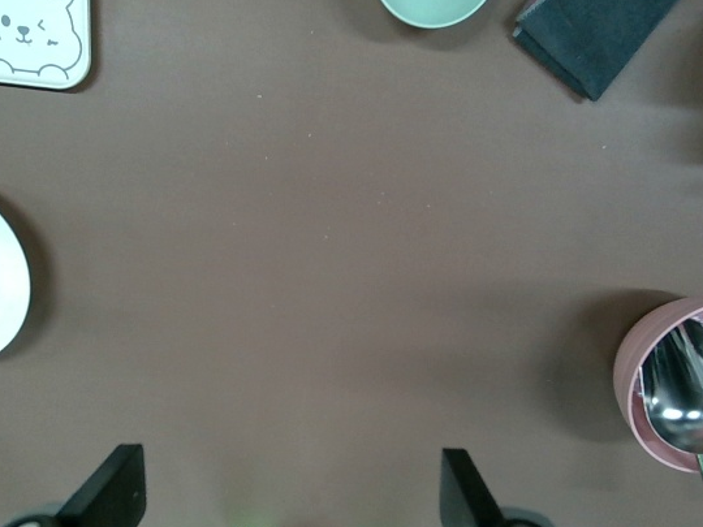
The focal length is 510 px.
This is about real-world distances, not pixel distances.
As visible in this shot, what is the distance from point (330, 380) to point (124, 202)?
0.313m

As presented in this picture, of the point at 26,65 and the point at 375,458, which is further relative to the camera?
the point at 375,458

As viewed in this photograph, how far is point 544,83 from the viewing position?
0.536 metres

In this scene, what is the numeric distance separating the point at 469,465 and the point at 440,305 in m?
0.459

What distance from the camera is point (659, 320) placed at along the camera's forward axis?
539mm

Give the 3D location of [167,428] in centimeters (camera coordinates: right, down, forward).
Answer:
(-23.1, 20.8, 61.5)

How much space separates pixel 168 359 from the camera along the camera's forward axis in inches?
23.37

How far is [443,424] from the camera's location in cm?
62.6

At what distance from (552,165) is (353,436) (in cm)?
39.4

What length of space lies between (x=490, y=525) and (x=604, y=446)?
2.050 ft

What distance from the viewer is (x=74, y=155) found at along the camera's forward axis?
0.534 m

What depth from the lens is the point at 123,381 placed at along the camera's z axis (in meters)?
0.598

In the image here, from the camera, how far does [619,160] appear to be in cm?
55.8

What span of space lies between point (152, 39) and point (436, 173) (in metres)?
0.327

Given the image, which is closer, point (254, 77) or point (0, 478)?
point (254, 77)

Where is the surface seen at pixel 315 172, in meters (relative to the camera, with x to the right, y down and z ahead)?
(-0.039, -0.098, 0.549)

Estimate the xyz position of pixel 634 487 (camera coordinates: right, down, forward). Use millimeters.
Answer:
(366, 290, 655)

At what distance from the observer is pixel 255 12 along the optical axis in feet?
1.669

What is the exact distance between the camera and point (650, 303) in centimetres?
59.7

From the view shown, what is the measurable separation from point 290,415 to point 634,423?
389mm

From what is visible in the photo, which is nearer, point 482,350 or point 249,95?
point 249,95
